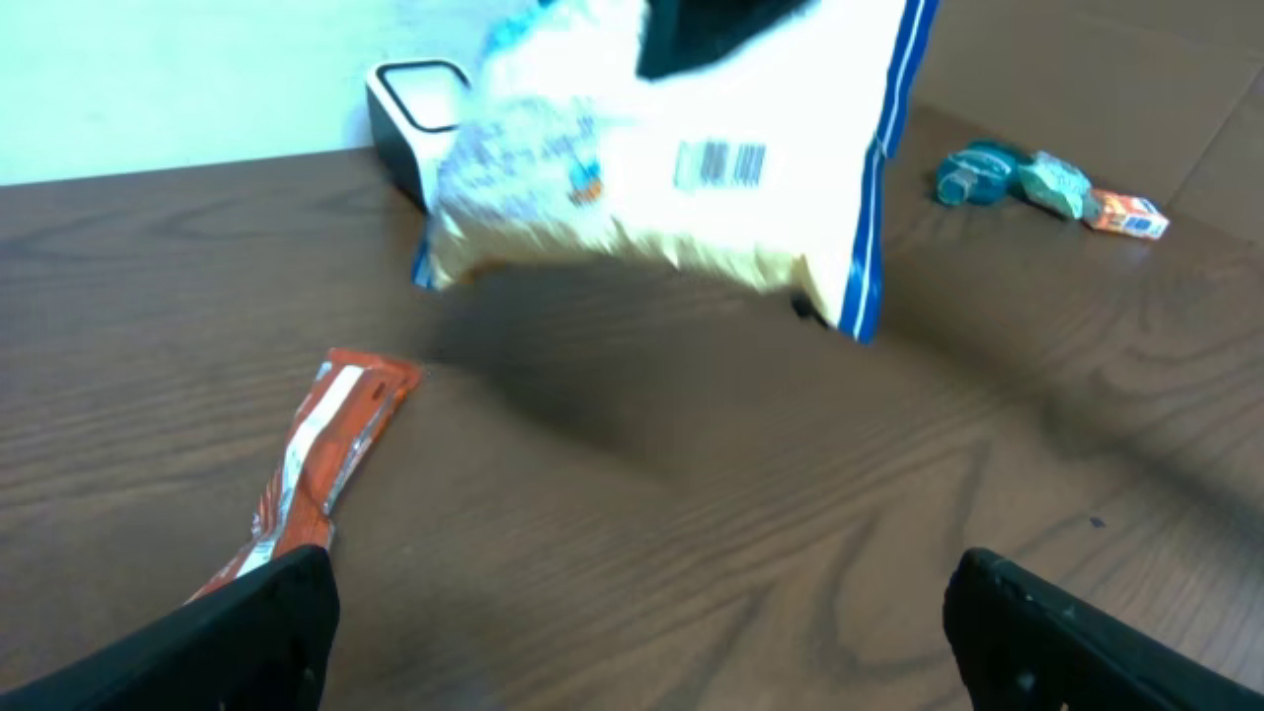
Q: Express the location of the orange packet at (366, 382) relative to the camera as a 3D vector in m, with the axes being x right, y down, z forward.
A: (-0.151, 0.014, 0.357)
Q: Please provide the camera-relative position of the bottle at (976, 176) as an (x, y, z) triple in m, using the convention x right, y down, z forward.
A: (0.368, -0.195, 0.691)
